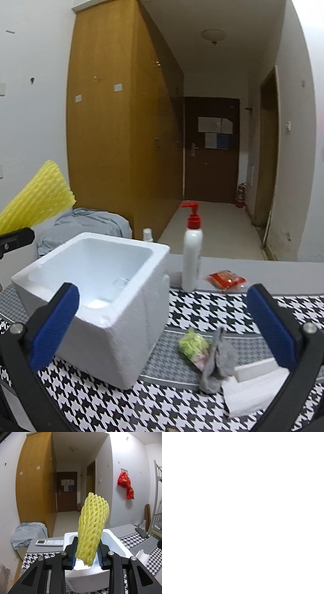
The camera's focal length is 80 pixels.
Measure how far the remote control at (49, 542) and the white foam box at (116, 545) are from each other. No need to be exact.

The direct distance between the remote control at (49, 542) and the white foam box at (116, 545) works out to 0.4 m.

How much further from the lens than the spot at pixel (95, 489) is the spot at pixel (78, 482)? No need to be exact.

From the camera, the spot at pixel (78, 482) is more distant than the spot at pixel (95, 489) by 1.5 m.

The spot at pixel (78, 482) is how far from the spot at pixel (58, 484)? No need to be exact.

The straight-line distance between the spot at pixel (58, 484) and the spot at pixel (78, 482) is 1.0 m.

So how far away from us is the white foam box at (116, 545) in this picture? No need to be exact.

Along the camera's viewing axis, the white foam box at (116, 545) is 0.2 m out.

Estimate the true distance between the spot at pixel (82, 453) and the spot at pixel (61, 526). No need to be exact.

The distance separating the spot at pixel (82, 453) and the spot at pixel (61, 526) is roughly 2.8 m.

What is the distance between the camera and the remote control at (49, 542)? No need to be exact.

The distance between the camera and the remote control at (49, 542) comes out to 0.4 m.

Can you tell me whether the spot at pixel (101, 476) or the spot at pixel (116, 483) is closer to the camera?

Weighing the spot at pixel (101, 476) against the spot at pixel (116, 483) for camera distance, the nearer is the spot at pixel (116, 483).

